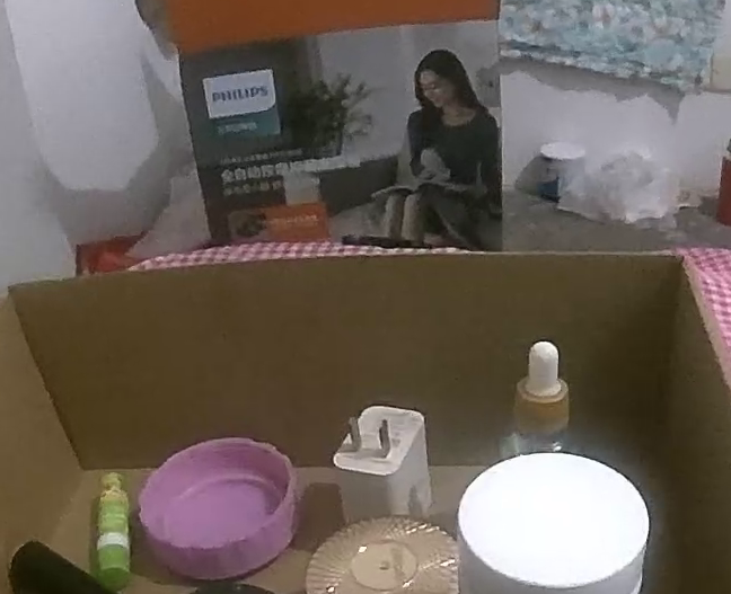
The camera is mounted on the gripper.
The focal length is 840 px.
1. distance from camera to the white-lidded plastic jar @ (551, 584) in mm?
189 millimeters
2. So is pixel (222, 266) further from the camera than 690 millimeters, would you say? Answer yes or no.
no
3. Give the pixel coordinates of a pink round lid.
(218, 522)
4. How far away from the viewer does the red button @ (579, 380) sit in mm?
red button not found
